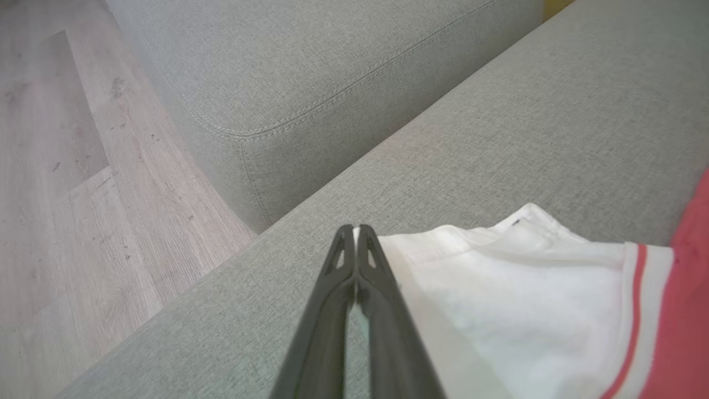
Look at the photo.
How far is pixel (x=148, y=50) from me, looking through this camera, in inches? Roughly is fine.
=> I'd say 15 in.
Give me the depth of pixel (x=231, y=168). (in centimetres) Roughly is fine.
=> Roughly 29 cm.
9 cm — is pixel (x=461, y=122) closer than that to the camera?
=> no
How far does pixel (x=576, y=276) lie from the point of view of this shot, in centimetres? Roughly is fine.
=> About 12 cm from the camera.
